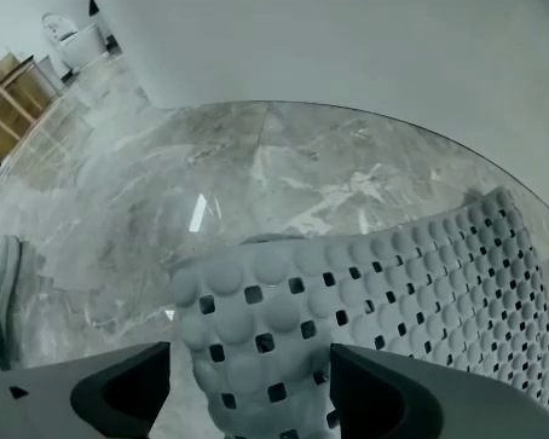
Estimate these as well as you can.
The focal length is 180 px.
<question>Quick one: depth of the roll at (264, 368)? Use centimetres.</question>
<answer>That's 7.6 centimetres.</answer>
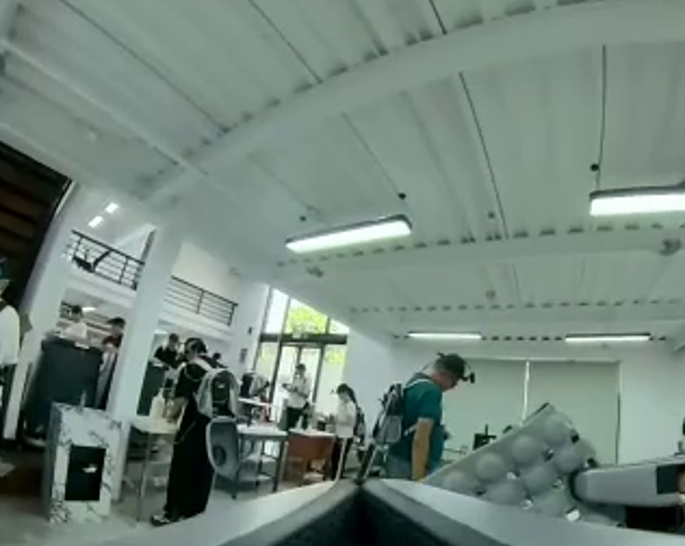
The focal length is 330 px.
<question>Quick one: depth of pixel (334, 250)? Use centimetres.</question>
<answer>That's 378.0 centimetres.</answer>
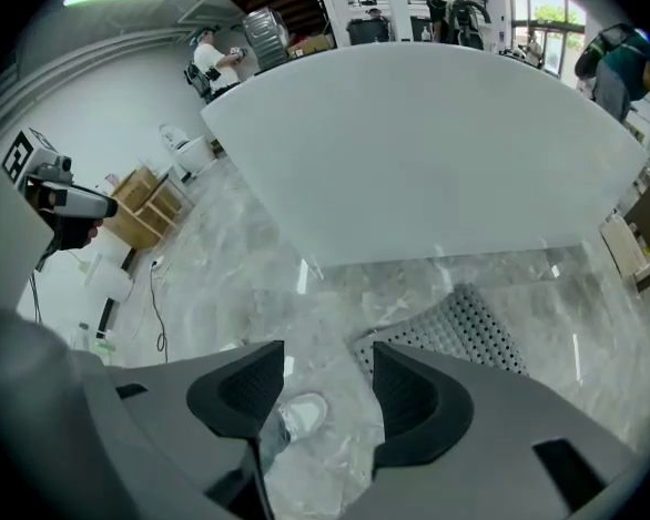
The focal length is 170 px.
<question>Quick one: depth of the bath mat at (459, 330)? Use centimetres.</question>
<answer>That's 40.3 centimetres.</answer>
